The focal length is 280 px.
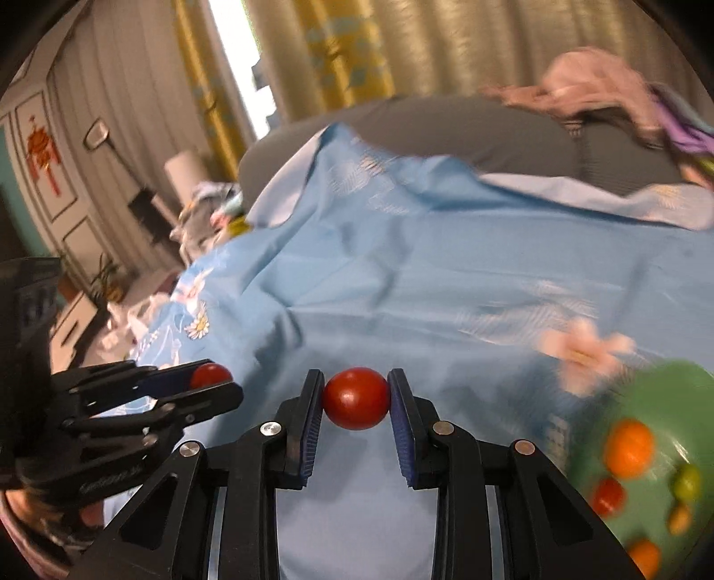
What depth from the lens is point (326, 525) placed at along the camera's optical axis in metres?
0.161

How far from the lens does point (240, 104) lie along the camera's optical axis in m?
0.733

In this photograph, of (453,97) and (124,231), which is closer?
(453,97)

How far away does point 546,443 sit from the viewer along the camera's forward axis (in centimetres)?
13.7

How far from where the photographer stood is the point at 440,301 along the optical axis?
26.7 centimetres

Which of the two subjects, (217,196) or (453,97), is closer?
(453,97)

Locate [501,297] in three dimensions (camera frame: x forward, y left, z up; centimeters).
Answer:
(27.1, -15.9, 1.0)

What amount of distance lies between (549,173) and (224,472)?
0.545m

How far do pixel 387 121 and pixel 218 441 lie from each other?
0.546 m

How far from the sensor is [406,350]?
26.0 centimetres

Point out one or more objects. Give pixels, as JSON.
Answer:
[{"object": "green plate", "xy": [660, 401]}]

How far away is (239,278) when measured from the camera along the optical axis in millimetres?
415

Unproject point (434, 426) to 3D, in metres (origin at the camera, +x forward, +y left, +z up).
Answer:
(0.078, -0.025, -0.037)

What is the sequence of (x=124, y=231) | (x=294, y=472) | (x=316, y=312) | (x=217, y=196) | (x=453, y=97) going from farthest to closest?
1. (x=124, y=231)
2. (x=217, y=196)
3. (x=453, y=97)
4. (x=316, y=312)
5. (x=294, y=472)

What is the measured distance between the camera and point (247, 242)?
0.518 metres

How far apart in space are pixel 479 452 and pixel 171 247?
4.821 ft

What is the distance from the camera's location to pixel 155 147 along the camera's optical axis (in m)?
0.943

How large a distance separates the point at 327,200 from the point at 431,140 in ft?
0.714
